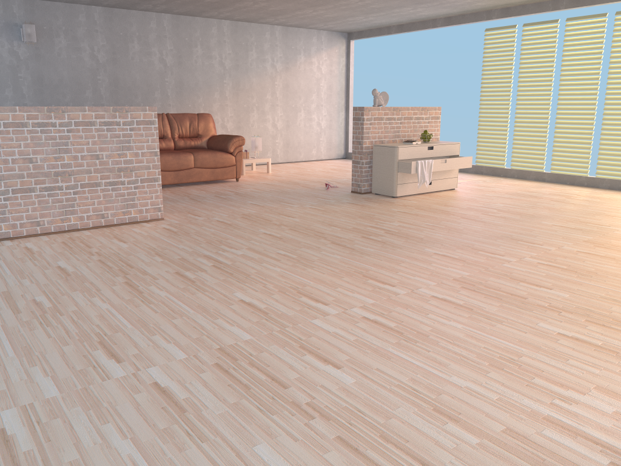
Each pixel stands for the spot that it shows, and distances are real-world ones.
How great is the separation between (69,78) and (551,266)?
6.99 meters

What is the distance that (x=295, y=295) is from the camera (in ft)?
10.1

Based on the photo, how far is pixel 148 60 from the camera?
8389 millimetres

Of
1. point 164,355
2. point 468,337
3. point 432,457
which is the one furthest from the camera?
point 468,337

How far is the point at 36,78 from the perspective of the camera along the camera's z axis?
750 centimetres

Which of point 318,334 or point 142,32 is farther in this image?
point 142,32

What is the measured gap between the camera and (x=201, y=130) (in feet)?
26.3

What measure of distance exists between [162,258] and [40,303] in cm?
101

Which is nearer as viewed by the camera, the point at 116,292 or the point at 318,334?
the point at 318,334

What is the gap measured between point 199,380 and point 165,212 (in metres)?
3.65

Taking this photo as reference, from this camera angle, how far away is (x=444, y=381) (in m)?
2.13

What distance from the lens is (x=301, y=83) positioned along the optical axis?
10.2 meters

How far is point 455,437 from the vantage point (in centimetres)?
177

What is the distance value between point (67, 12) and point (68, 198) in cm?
432

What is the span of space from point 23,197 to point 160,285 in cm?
191

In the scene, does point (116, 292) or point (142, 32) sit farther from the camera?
point (142, 32)

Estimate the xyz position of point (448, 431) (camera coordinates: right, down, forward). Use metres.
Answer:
(0.46, 0.66, 1.80)

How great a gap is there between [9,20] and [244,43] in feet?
11.8

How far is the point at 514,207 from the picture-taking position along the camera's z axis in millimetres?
5787

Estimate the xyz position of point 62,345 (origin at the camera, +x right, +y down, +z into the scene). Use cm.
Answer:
(-113, 51, 245)

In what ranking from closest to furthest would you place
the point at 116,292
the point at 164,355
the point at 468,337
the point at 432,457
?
1. the point at 432,457
2. the point at 164,355
3. the point at 468,337
4. the point at 116,292

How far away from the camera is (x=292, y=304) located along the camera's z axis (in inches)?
116

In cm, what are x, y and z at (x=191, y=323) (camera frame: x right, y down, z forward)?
(-60, 45, 270)
